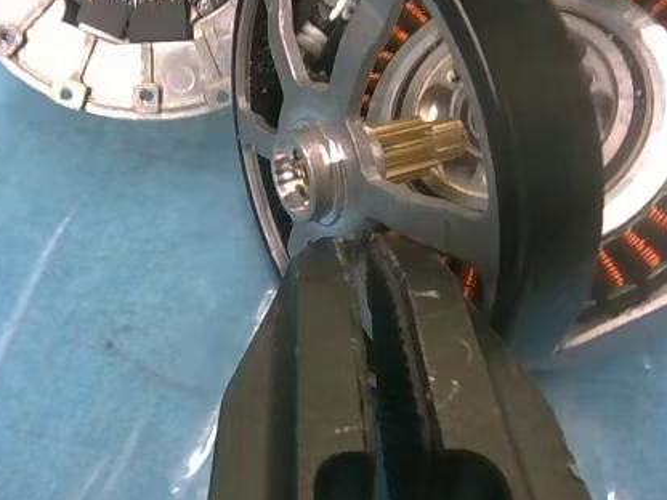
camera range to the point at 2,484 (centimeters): 12.4
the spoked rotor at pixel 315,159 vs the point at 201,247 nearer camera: spoked rotor at pixel 315,159
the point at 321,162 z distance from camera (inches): 3.9
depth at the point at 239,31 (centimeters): 11.9
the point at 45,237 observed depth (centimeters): 14.4
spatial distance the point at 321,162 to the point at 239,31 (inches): 1.5
